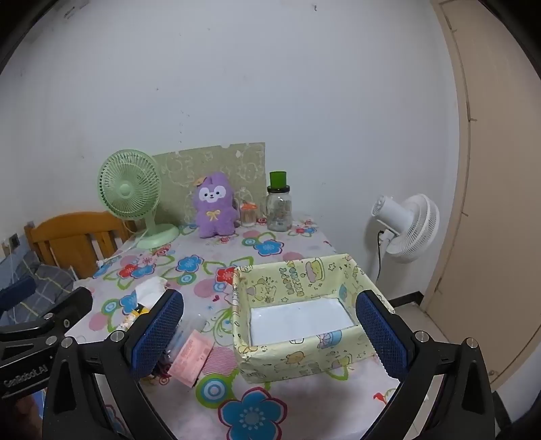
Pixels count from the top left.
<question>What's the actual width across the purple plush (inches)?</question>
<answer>~5.1 in</answer>
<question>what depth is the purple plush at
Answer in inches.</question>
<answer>~25.1 in</answer>
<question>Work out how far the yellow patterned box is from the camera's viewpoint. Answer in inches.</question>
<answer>~13.6 in</answer>
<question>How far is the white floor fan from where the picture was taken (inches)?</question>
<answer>~25.1 in</answer>
